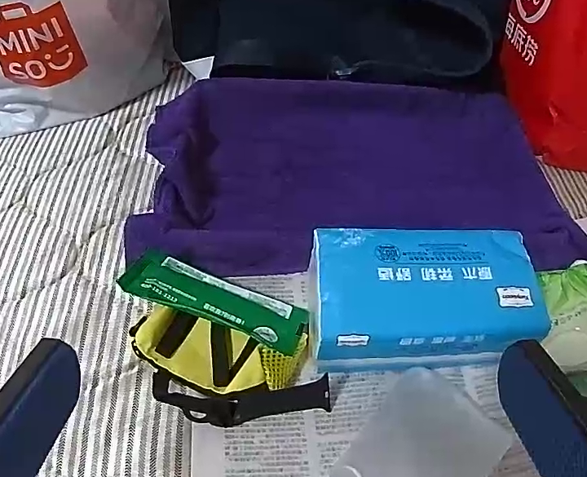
Prompt: If I'm looking through this camera, how far away is the green tissue packet at pixel (576, 311)?
(A) 208 mm
(B) 304 mm
Response: (B) 304 mm

Prompt: Is the yellow-black pouch at pixel (209, 359) further back in the scene than the spread purple towel at pixel (348, 164)?
(A) No
(B) Yes
Response: (A) No

Prompt: Checking: how far is the blue tissue pack at pixel (425, 294) from my camera right now?
(A) 87 mm
(B) 570 mm
(C) 163 mm
(D) 305 mm
Response: (D) 305 mm

Prompt: Camera-to-green wipes pack at pixel (209, 298) range?
(A) 160 mm
(B) 332 mm
(C) 690 mm
Response: (B) 332 mm

Prompt: please estimate depth for the translucent drawstring pouch at pixel (421, 449)
(A) 294 mm
(B) 50 mm
(C) 91 mm
(D) 163 mm
Response: (A) 294 mm

